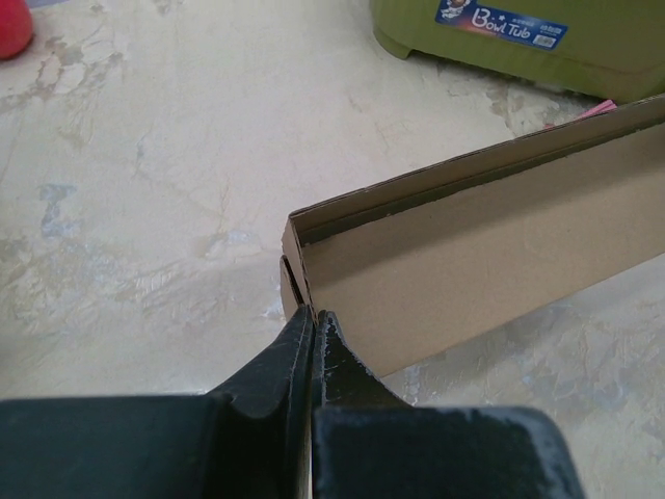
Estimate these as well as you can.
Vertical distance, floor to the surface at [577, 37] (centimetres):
8.6
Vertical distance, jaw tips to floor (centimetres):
19.2
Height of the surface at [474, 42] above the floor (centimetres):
5.2
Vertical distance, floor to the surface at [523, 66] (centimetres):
3.8
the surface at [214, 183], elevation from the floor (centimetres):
0.0
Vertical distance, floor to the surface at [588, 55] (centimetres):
6.9
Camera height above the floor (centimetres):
33.9
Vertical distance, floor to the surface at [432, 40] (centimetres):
4.2
